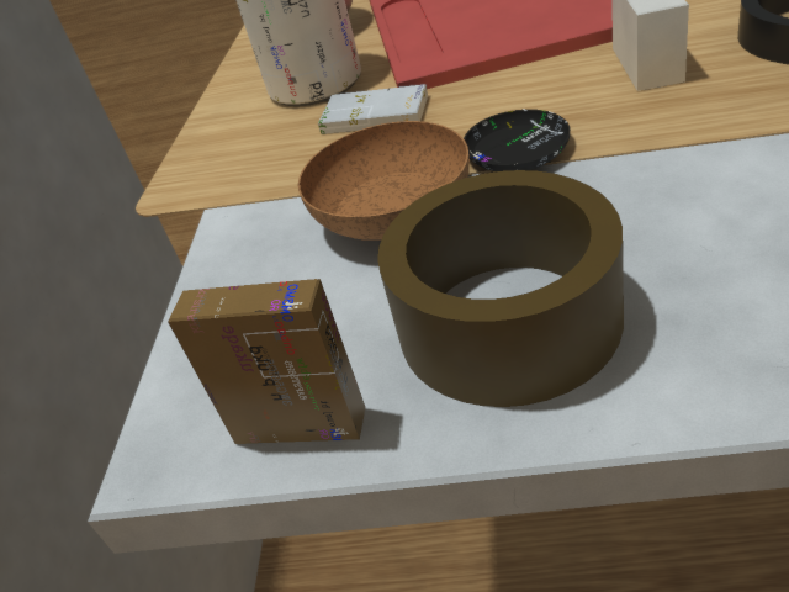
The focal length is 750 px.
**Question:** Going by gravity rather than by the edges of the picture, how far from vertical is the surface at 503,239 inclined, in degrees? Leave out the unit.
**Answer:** 0

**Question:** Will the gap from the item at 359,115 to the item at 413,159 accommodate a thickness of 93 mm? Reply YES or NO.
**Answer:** NO

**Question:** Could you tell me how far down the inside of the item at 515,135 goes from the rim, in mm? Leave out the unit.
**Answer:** 8

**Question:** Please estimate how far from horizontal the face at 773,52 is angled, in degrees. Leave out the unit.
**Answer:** 90

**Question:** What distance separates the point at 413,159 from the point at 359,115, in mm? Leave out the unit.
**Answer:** 80

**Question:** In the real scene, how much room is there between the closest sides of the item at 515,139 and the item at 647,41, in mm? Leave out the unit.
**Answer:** 60

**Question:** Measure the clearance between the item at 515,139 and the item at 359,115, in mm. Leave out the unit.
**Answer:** 48

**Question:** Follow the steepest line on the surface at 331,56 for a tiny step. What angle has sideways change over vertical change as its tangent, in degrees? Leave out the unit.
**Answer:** 0

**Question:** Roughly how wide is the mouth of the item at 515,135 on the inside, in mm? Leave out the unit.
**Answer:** 60

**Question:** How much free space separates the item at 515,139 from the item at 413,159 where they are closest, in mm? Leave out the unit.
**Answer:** 13

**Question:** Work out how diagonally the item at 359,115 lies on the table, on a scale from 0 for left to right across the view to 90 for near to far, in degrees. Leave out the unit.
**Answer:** 10

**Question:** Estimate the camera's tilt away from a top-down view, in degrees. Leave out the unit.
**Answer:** 50

